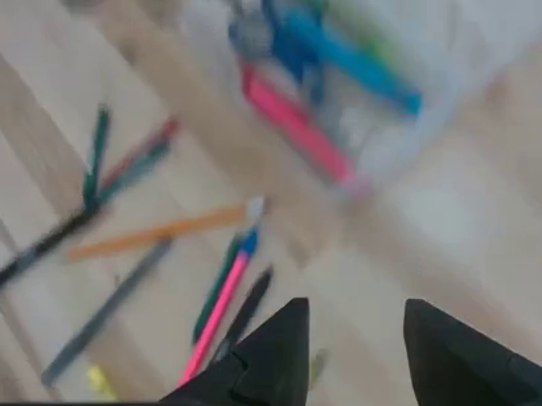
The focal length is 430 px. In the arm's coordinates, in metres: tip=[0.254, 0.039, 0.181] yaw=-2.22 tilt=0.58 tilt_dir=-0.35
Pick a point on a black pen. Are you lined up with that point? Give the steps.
Black pen: at (246, 312)
Going straight down, the gripper lands at: (387, 322)
Error right in the picture ≈ -0.103 m
Error up in the picture ≈ 0.007 m
Picture right, in the arm's axes = (cos(yaw), sin(yaw)) = (cos(-2.22), sin(-2.22)) = (-0.605, -0.797)
Picture up, in the arm's axes = (-sin(yaw), cos(yaw)) = (0.797, -0.605)
Move = error right × picture right + error up × picture up = -0.103 × (-0.605, -0.797) + 0.007 × (0.797, -0.605) = (0.068, 0.078) m
New position = tip + move = (0.254, 0.039) + (0.068, 0.078) = (0.322, 0.117) m
Length of the move = √(0.068² + 0.078²) = 0.103 m
Lined up (within 0.02 m)? 0.103 ≥ 0.02, so no
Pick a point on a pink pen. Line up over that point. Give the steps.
Pink pen: at (282, 111)
Going straight down, the gripper lands at: (387, 322)
Error right in the picture ≈ -0.077 m
Error up in the picture ≈ 0.164 m
Picture right, in the arm's axes = (cos(yaw), sin(yaw)) = (cos(-2.22), sin(-2.22)) = (-0.605, -0.797)
Picture up, in the arm's axes = (-sin(yaw), cos(yaw)) = (0.797, -0.605)
Move = error right × picture right + error up × picture up = -0.077 × (-0.605, -0.797) + 0.164 × (0.797, -0.605) = (0.177, -0.038) m
New position = tip + move = (0.254, 0.039) + (0.177, -0.038) = (0.431, 0.001) m
Length of the move = √(0.177² + (-0.038)²) = 0.181 m
Lined up before moving (within 0.02 m)? 0.181 ≥ 0.02, so no
